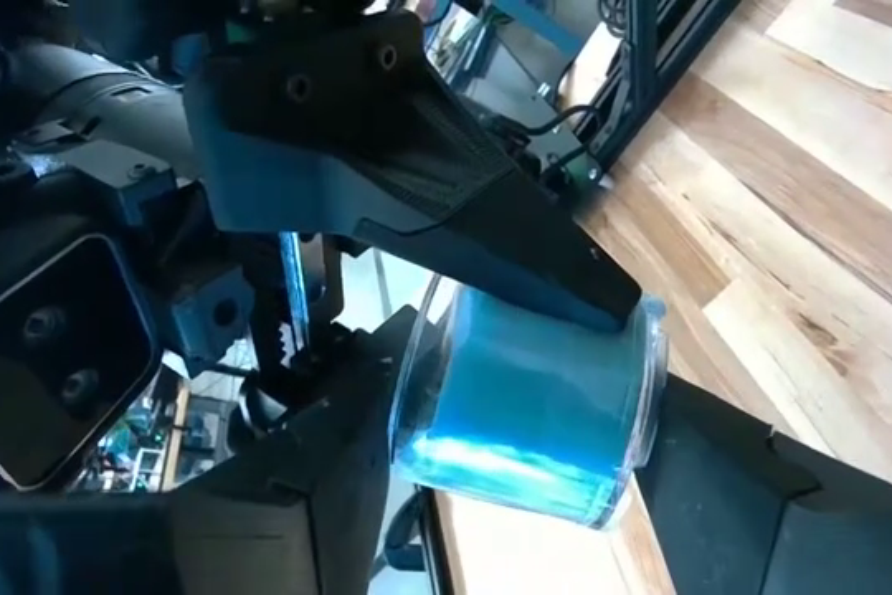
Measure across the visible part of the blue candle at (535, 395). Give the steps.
Real size ~ 4.2 cm
Edge pixels: (403, 370), (646, 416)
Size in the image = sqrt((646 - 403)**2 + (416 - 370)**2) = 247 px
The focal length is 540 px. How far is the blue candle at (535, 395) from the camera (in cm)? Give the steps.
Depth = focal length * real size / size in the image = 540 * 4.2 / 247 = 9.2 cm
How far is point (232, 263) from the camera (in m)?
0.130
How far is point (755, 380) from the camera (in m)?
0.379
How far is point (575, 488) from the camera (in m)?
0.092
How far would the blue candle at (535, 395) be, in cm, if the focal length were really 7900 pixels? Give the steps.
Depth = focal length * real size / size in the image = 7900 * 4.2 / 247 = 134.3 cm
